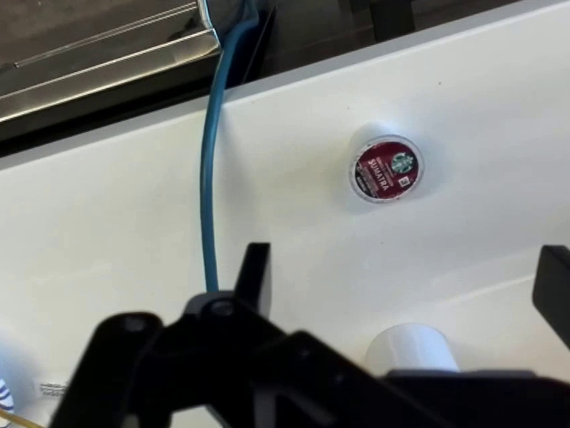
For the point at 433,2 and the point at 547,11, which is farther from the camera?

the point at 433,2

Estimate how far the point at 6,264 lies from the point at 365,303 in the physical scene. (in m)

0.297 meters

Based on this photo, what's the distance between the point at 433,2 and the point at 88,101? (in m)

0.304 meters

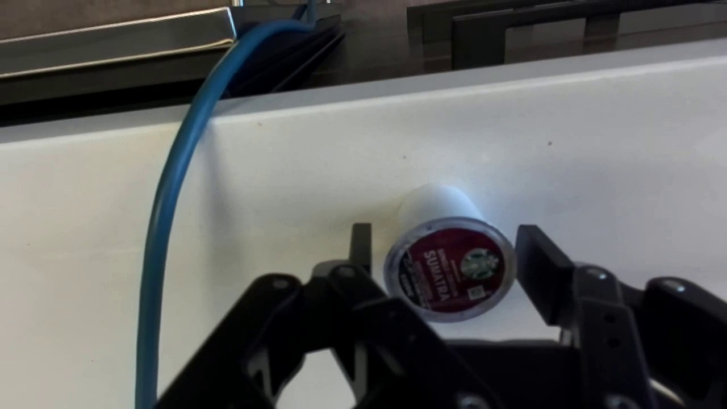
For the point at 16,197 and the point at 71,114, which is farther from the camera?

the point at 71,114

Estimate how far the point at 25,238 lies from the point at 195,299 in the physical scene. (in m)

0.090 meters

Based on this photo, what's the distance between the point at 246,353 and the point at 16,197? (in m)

0.190 meters

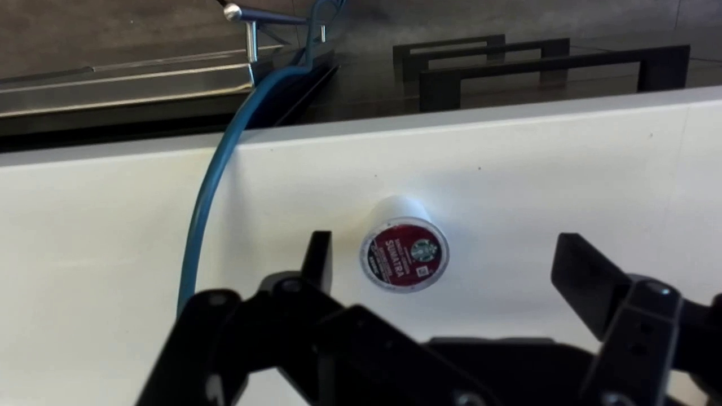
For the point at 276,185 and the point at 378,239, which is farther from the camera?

the point at 276,185

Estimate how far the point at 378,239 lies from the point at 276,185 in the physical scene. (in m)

0.080 meters

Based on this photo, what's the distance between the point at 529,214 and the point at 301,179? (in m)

0.149 meters

